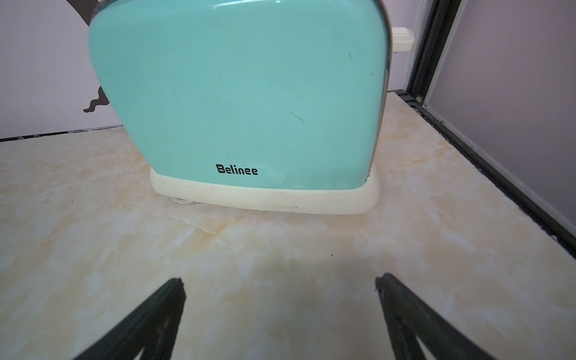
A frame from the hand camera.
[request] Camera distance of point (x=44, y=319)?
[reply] 18.7 cm
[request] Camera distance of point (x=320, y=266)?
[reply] 19.4 cm
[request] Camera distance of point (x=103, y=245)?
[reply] 23.9 cm
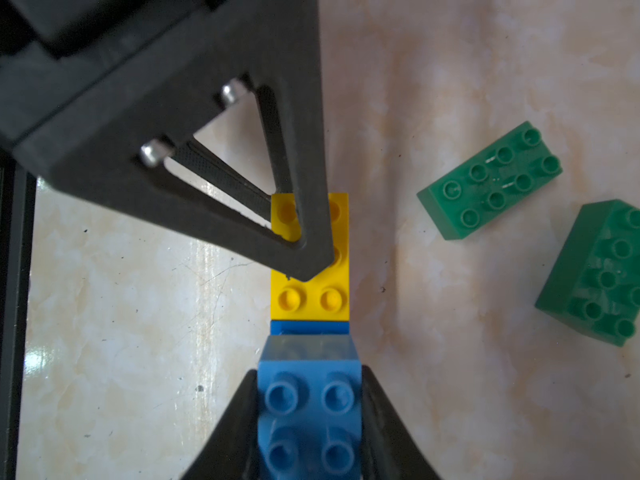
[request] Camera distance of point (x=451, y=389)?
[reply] 16.1 cm
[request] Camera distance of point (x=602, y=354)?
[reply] 16.1 cm
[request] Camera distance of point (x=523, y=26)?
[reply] 16.9 cm
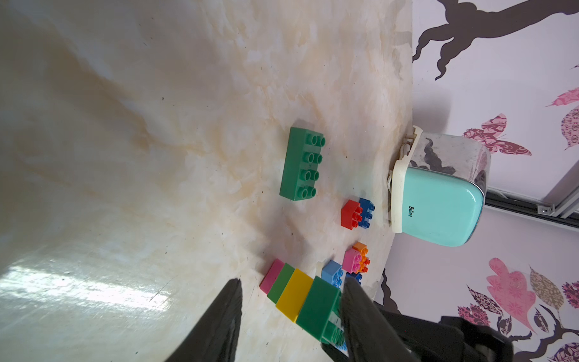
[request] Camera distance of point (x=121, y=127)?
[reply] 10.0 cm
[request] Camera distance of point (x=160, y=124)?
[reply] 11.2 cm
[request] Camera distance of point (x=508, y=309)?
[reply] 64.9 cm
